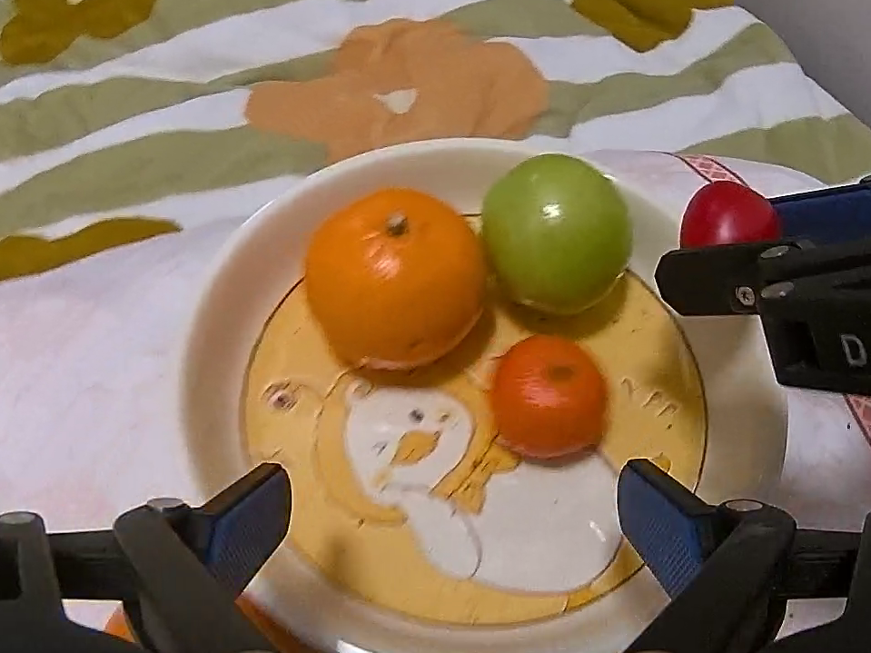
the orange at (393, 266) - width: 5.9 cm.
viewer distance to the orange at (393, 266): 20.8 cm.
